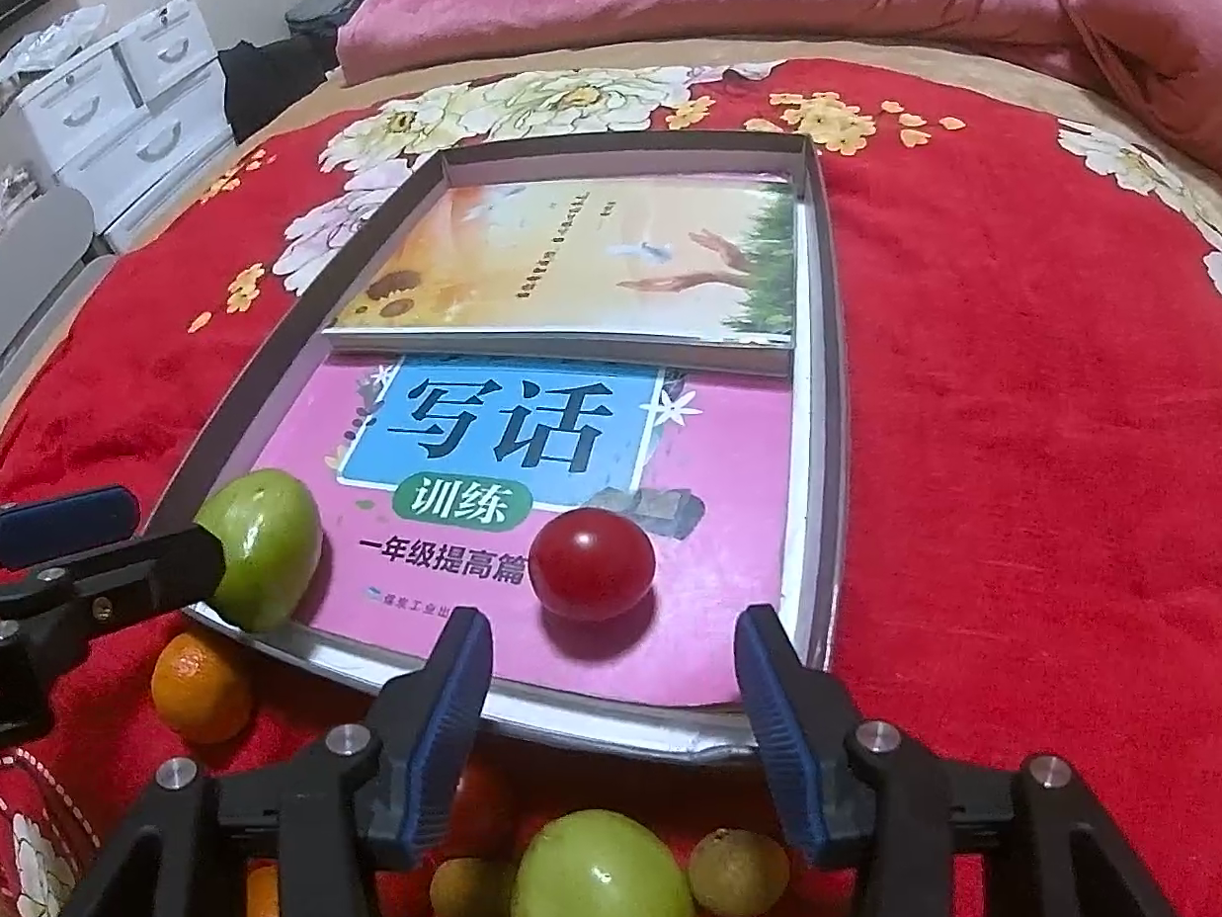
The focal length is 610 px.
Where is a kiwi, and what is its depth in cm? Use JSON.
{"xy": [736, 873], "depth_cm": 11.2}
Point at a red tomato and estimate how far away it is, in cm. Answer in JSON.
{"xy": [594, 560], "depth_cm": 14.8}
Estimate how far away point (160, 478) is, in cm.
24.3
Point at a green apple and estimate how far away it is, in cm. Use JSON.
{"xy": [605, 913], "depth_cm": 10.1}
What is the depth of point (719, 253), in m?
0.252
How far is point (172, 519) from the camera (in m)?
0.184
